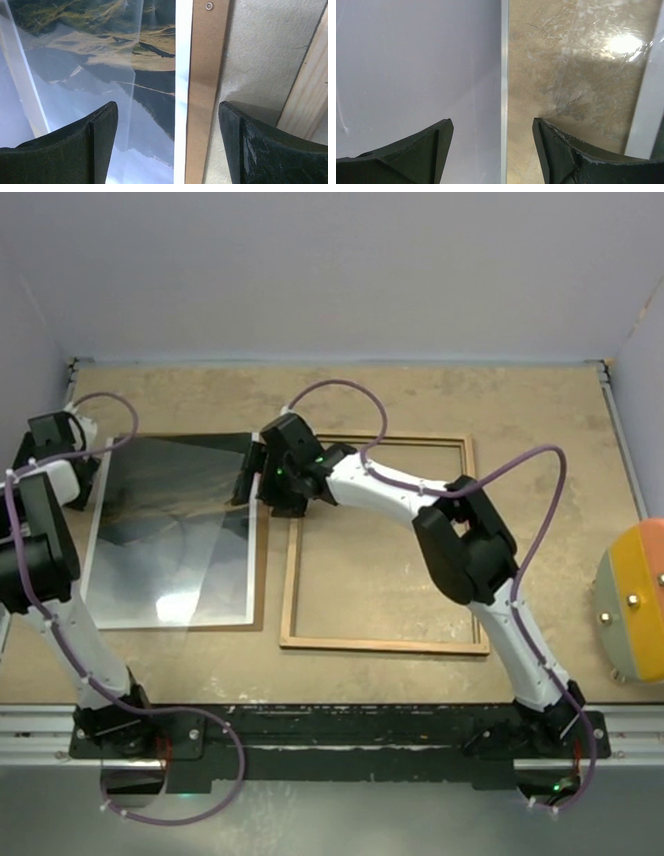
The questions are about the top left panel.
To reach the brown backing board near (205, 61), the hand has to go right.
